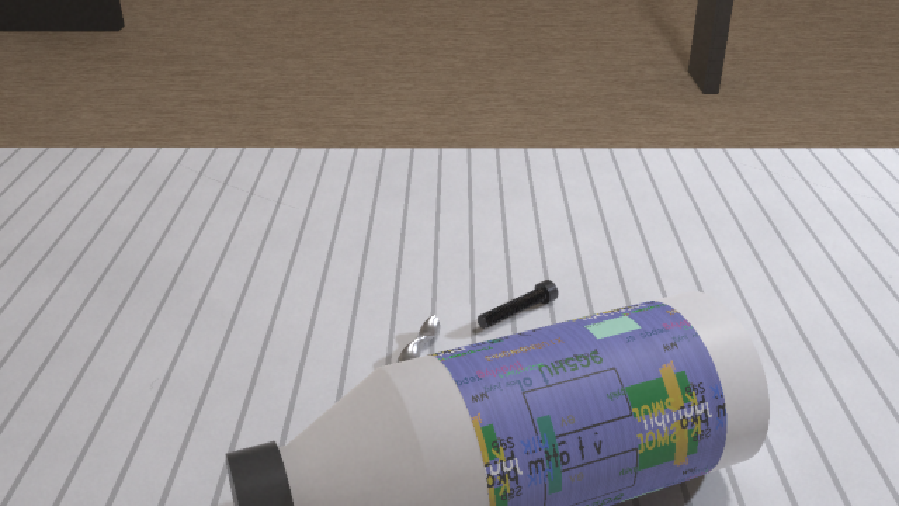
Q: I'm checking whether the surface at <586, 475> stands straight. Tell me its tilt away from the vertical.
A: ~9°
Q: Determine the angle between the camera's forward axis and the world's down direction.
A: ~60°
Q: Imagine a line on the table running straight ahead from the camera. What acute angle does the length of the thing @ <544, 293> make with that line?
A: ~52°
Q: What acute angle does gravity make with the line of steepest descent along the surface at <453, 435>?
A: ~53°
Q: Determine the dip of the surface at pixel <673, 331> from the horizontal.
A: ~11°
